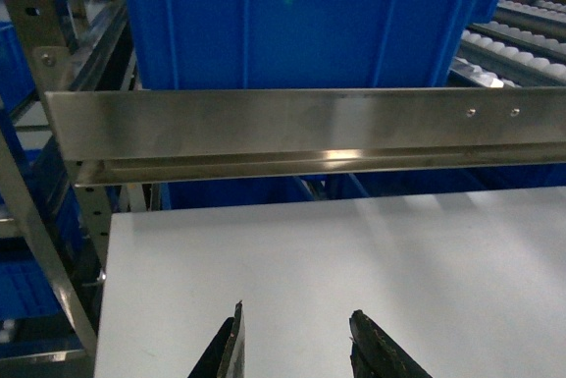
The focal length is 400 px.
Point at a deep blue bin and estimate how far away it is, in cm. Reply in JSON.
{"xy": [191, 43], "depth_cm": 35.6}
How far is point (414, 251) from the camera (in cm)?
50.3
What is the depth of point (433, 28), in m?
0.388
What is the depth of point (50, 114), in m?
0.367
